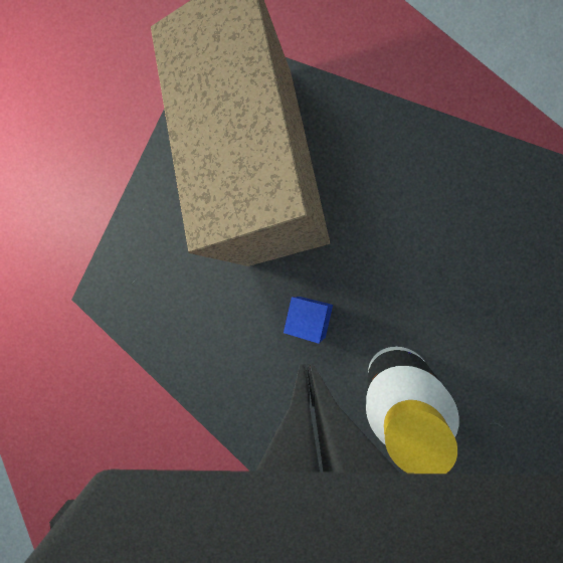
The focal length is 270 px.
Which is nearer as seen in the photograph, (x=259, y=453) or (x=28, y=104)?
(x=259, y=453)

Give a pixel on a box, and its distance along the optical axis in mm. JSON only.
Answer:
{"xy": [236, 134], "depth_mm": 177}

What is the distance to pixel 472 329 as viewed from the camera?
211 millimetres

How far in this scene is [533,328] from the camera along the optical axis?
0.199m

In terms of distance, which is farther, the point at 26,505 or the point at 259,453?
the point at 26,505

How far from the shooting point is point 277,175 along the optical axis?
0.167 metres

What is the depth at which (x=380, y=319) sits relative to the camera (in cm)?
23.3

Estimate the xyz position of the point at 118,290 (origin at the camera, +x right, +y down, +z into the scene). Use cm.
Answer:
(-20.0, 1.0, 33.1)

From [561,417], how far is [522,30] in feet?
4.855

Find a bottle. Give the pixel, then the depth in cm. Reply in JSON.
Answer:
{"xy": [411, 412], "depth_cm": 12.5}

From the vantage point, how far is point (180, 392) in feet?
0.968

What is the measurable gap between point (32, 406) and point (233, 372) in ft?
1.049

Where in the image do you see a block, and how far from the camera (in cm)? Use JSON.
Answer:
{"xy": [308, 319], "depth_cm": 22.2}

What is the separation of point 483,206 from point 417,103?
105mm

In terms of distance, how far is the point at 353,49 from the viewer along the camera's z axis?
25.2 cm

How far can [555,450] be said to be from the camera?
19.2cm

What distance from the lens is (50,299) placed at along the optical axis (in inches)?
14.57

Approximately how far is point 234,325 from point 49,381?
0.292 metres

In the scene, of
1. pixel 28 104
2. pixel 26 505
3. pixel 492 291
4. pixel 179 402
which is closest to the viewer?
pixel 492 291

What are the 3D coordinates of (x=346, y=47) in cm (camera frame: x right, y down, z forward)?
(6.1, -22.0, 25.4)
